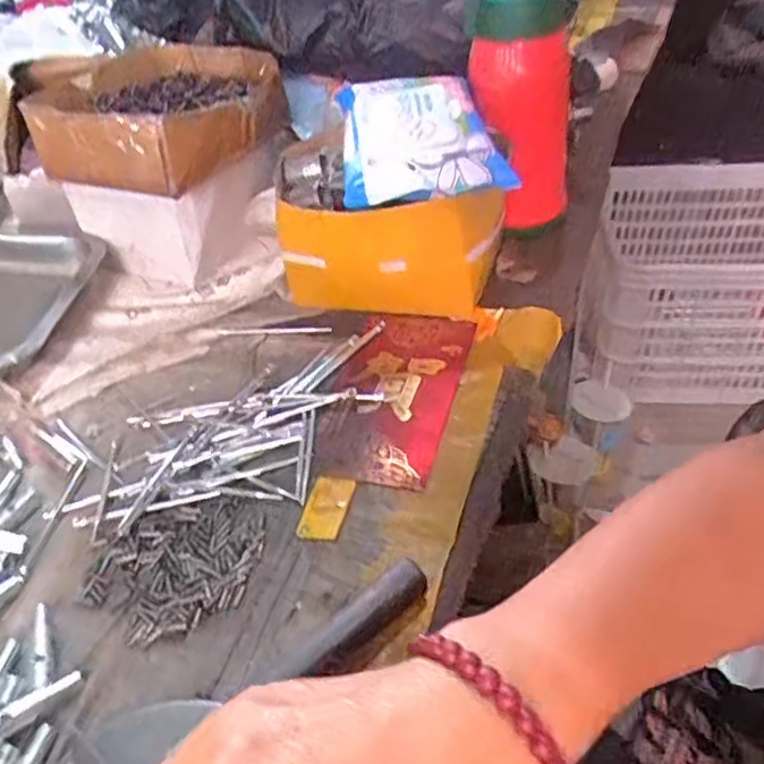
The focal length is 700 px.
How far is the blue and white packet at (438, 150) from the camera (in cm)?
50.2
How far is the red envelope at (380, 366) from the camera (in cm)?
47.7
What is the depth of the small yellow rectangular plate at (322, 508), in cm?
40.5
